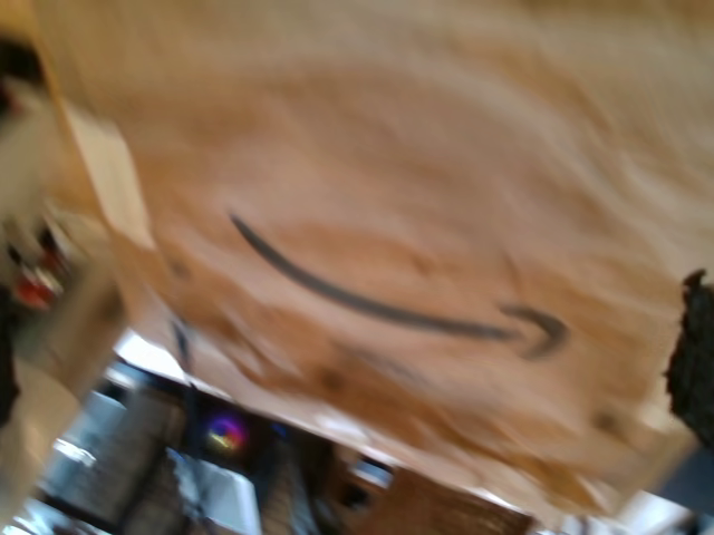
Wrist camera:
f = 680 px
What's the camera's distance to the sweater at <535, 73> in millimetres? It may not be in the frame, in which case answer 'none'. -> none
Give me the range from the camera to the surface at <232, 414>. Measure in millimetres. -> About 1983 mm from the camera.
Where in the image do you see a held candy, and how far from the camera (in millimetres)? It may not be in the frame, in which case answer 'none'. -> none
